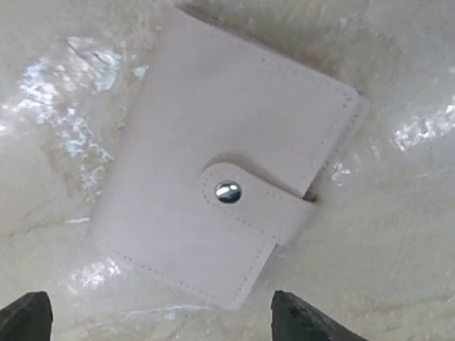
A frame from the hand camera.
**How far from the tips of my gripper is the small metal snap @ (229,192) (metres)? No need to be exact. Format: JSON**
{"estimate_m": 0.07}

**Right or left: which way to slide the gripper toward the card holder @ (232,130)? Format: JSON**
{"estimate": "right"}

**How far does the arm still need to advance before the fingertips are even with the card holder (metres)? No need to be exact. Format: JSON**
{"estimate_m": 0.07}

